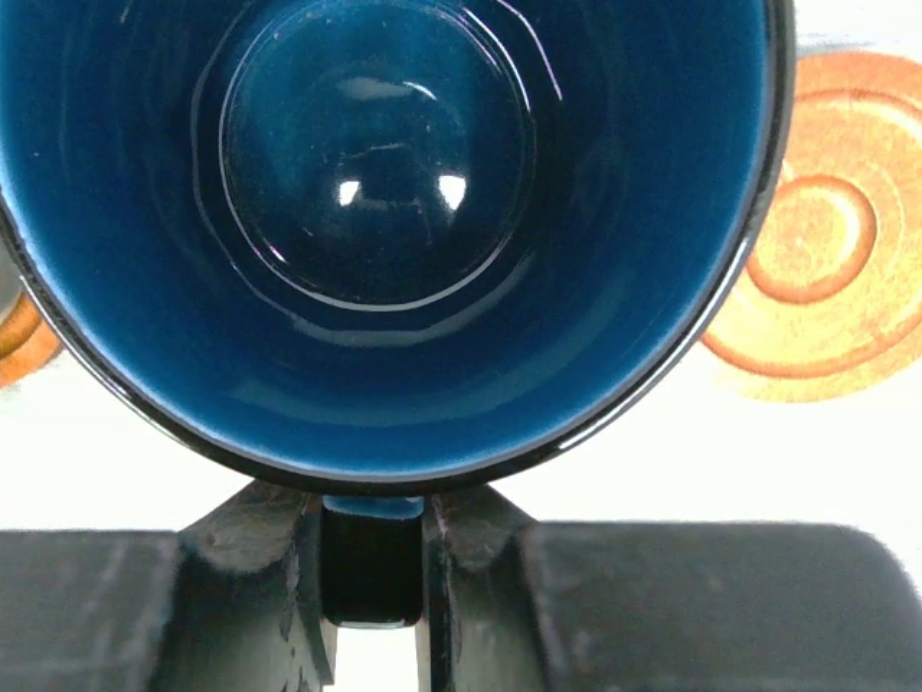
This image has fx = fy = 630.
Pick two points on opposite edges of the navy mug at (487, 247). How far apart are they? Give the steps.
True size: about 9.0 cm
Endpoints: (10, 247), (751, 247)
Size in pixels = 751 - 10 = 741 px
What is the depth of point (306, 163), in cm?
14.2
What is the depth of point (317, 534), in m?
0.091
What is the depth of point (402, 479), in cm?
8.5
